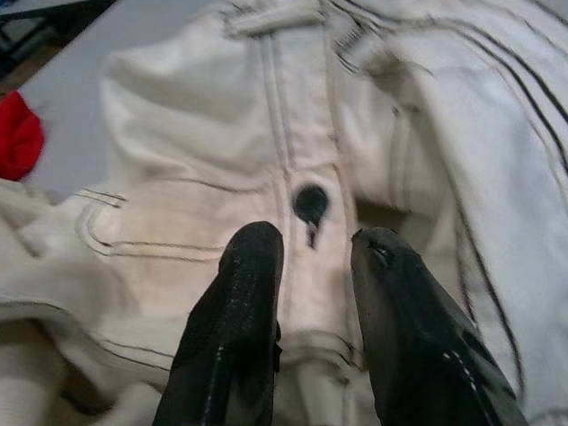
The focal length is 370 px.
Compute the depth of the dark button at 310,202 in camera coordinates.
About 13.9 cm

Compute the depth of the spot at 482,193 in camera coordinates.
About 9.0 cm

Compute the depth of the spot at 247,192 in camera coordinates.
About 15.6 cm

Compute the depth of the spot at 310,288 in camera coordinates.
About 11.3 cm

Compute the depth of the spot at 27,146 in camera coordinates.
About 38.4 cm

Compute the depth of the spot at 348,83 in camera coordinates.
About 15.2 cm

